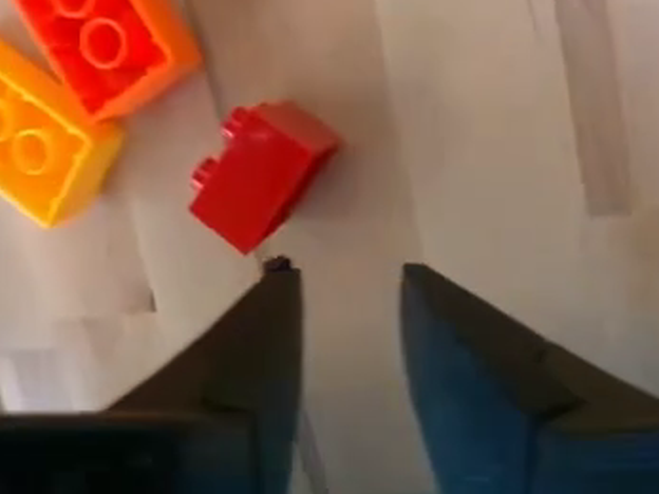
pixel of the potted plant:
not in this picture
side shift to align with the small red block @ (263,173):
left 0.019 m
